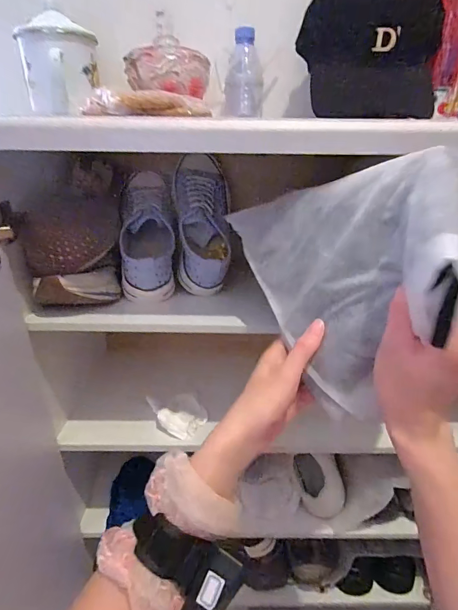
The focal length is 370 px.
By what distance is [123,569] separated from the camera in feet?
0.939

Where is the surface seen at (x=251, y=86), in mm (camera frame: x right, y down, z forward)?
(38, -363, 613)

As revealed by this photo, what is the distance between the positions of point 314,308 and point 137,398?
424 mm

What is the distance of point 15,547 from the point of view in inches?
23.21

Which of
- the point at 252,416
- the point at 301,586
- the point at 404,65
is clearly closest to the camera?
the point at 252,416

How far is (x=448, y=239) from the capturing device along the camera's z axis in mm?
217

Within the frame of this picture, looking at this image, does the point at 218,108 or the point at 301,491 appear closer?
the point at 218,108

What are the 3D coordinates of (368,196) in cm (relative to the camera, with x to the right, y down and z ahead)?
(12.3, -9.6, 32.6)

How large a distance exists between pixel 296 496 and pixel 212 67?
0.765 m

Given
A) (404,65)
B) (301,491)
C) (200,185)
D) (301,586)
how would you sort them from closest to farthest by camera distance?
(404,65) < (200,185) < (301,491) < (301,586)

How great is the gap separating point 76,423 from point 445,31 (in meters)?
0.832

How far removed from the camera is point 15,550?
1.931 feet

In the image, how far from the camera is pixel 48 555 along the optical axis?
62.4cm

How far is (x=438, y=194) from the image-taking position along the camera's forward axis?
9.63 inches

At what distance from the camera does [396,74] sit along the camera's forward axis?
0.468 m

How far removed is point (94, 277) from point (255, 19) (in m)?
0.498

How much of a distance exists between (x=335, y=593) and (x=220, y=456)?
0.745 metres

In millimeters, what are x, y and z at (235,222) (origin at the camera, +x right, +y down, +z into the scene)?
(9, -109, 488)

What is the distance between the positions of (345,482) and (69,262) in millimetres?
634

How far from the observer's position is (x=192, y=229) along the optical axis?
567 mm

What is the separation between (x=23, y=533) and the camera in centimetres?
59.7

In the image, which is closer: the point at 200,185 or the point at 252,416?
the point at 252,416

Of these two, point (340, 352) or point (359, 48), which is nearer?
point (340, 352)
